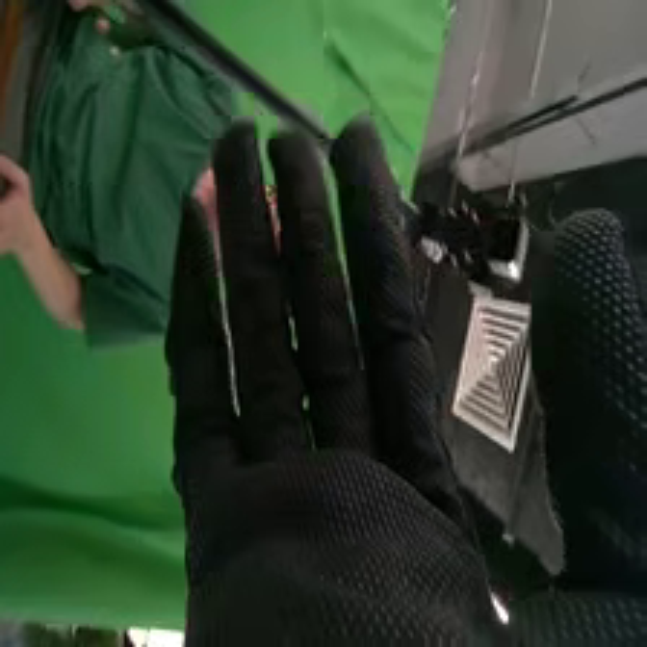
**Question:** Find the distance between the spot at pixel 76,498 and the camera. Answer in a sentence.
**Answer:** The spot at pixel 76,498 lies at roughly 118.0 centimeters from the camera.

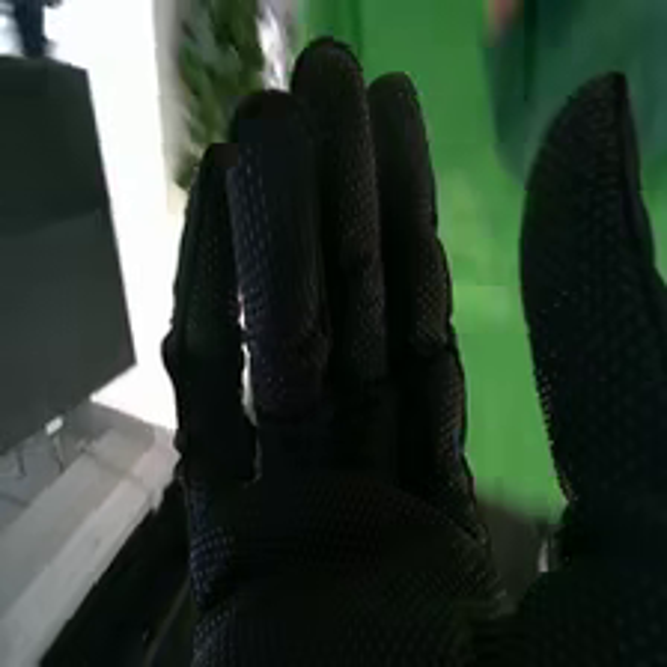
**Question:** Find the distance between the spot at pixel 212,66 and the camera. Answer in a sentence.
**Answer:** The spot at pixel 212,66 lies at roughly 250.3 centimeters from the camera.

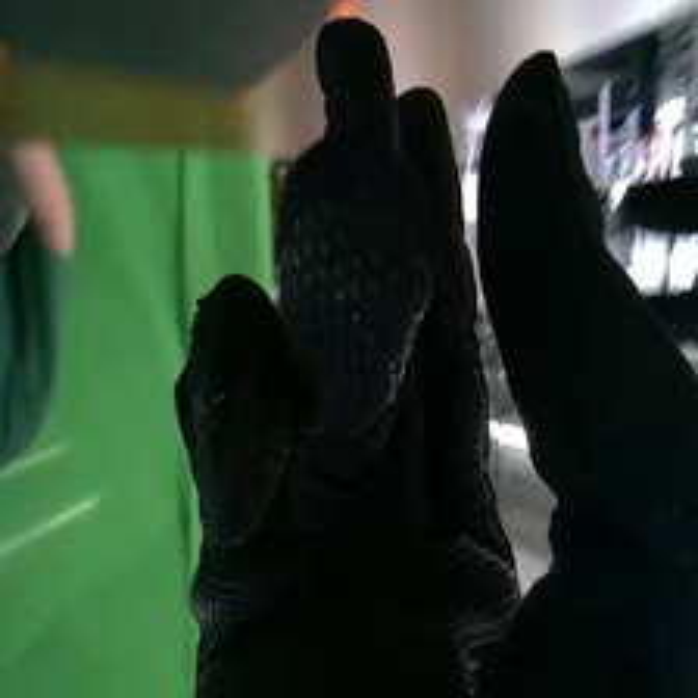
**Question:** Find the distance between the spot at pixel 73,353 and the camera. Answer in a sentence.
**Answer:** The spot at pixel 73,353 lies at roughly 96.3 centimeters from the camera.

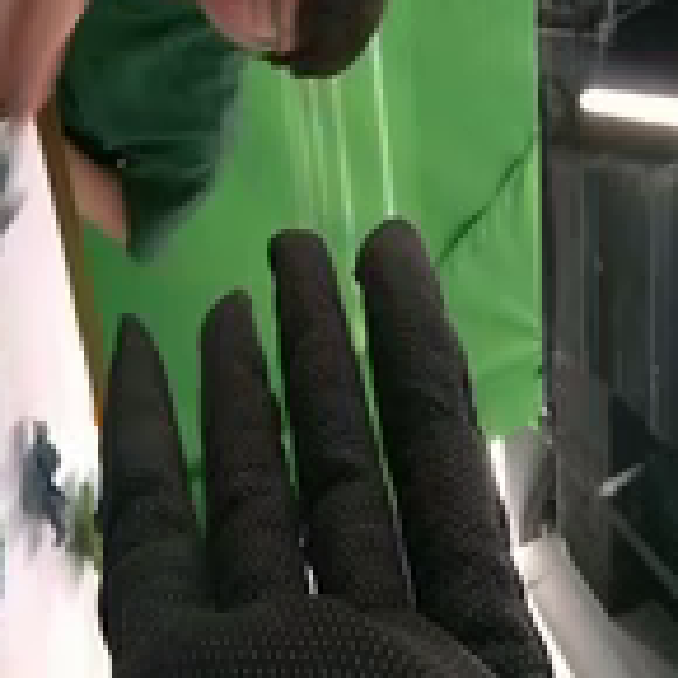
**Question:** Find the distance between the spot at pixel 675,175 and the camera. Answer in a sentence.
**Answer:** The spot at pixel 675,175 lies at roughly 248.9 centimeters from the camera.

